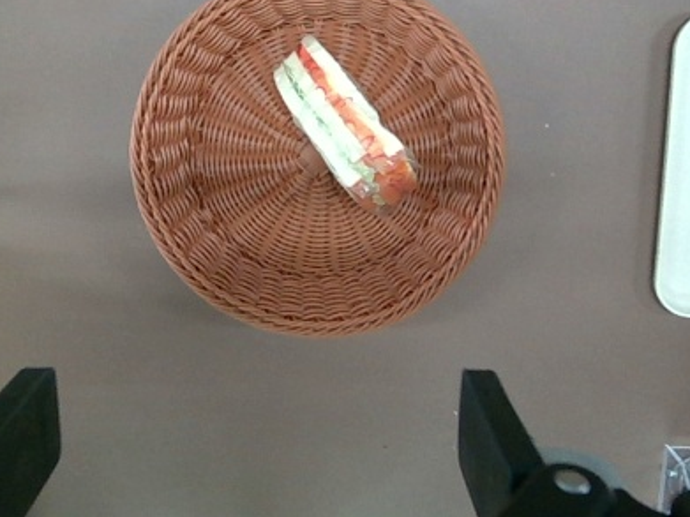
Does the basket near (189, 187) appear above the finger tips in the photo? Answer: yes
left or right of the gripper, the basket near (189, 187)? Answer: left
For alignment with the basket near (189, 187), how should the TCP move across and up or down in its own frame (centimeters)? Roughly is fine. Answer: left 9, down 4
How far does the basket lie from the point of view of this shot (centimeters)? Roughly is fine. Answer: 58
